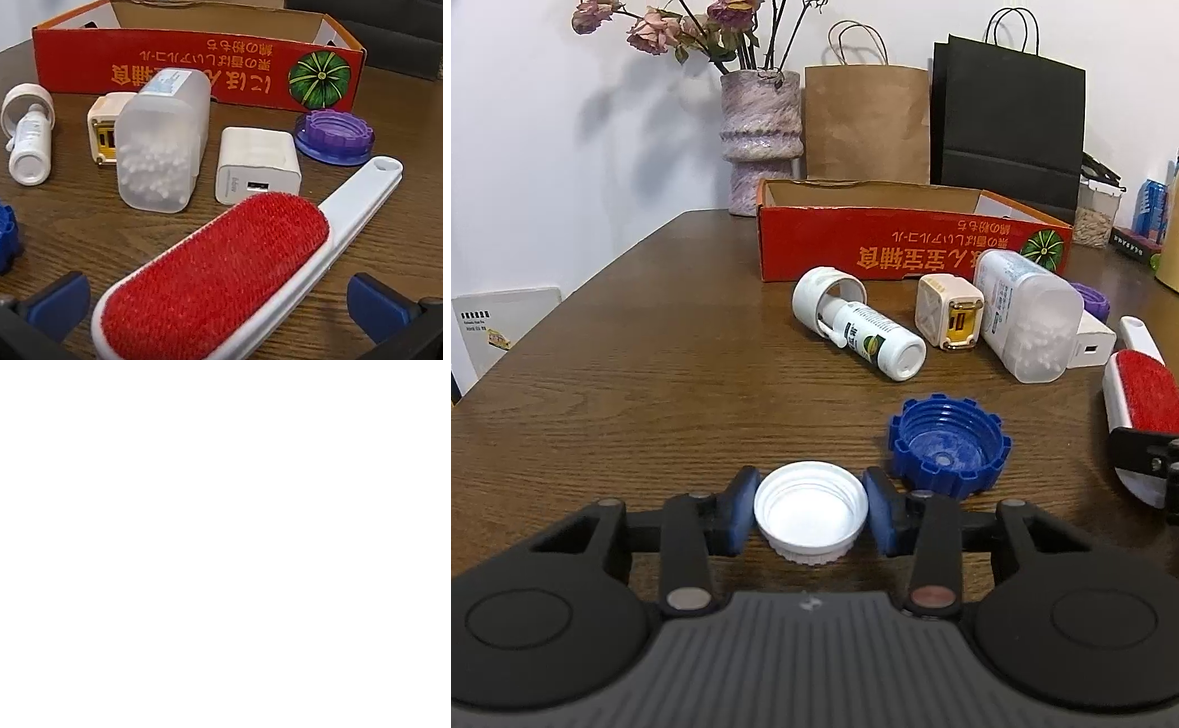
### What's farther from the viewpoint: the red lint brush at 219,277 or the purple lid at 334,136?
[A] the purple lid
[B] the red lint brush
A

### Is the gap between the camera and pixel 375,143 smaller than 60 cm?
[A] Yes
[B] No
A

### The white charger at 257,166 to the red lint brush at 219,277, how far?
[A] 13 cm
[B] 9 cm
B

### Which is closer to the camera if you compare the white charger at 257,166 and pixel 141,9?
[A] the white charger at 257,166
[B] pixel 141,9
A

### Could you check if pixel 414,232 is closer to the camera than 10 cm?
[A] No
[B] Yes
A

### Say the depth of pixel 392,55.
[A] 21 cm
[B] 90 cm
[C] 55 cm
[D] 34 cm
C

### I need to know which of pixel 88,181 and pixel 94,238 is farther from the camera.
[A] pixel 94,238
[B] pixel 88,181
B

### Tell me if pixel 60,326 is nearer to the camera than 6 cm.
[A] Yes
[B] No
B

